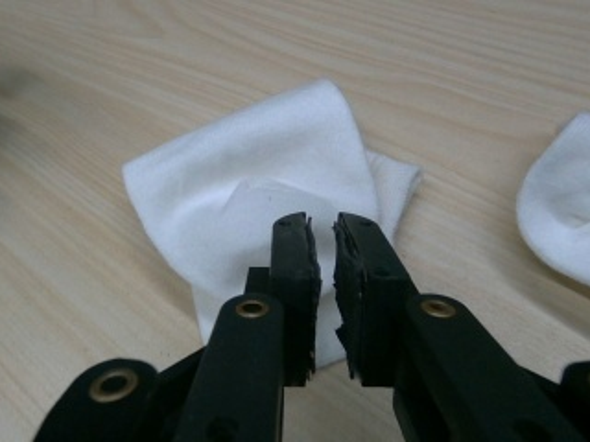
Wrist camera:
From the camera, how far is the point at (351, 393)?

The point at (351, 393) sits about 0.118 m away.

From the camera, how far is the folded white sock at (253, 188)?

The folded white sock at (253, 188) sits about 0.124 m away.

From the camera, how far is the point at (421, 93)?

The point at (421, 93) sits about 0.179 m away.

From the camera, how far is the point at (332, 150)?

The point at (332, 150) sits about 0.125 m away.

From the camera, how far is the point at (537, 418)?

The point at (537, 418) sits about 0.047 m away.

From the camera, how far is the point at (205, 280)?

The point at (205, 280) sits about 0.108 m away.

